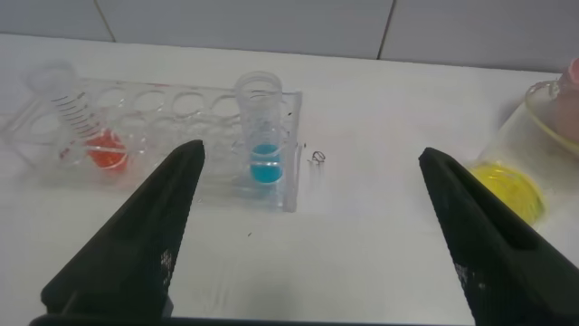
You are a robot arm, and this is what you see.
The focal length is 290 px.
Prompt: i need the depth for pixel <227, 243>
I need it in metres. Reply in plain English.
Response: From the viewpoint of this photo, pixel <227, 243> is 0.253 m away.

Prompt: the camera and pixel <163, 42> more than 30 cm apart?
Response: yes

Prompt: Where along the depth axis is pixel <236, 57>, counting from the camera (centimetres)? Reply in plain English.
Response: Seen from the camera, pixel <236, 57> lies at a depth of 42.6 cm.

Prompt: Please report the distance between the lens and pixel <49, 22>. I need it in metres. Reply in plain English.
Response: From where the picture was taken, pixel <49, 22> is about 0.435 m away.

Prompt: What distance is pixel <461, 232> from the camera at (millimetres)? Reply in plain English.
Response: Pixel <461, 232> is at a depth of 90 mm.

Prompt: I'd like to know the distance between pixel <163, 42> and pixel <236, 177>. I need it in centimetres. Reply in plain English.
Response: The real-world distance between pixel <163, 42> and pixel <236, 177> is approximately 28.4 cm.

